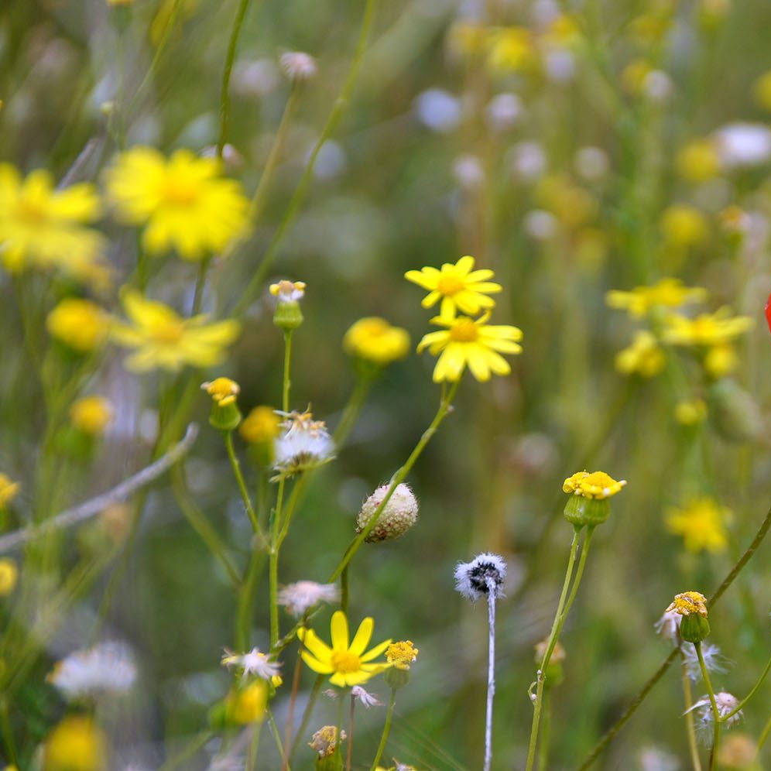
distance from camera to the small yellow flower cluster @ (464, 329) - 33cm.
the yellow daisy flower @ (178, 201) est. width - 3cm.
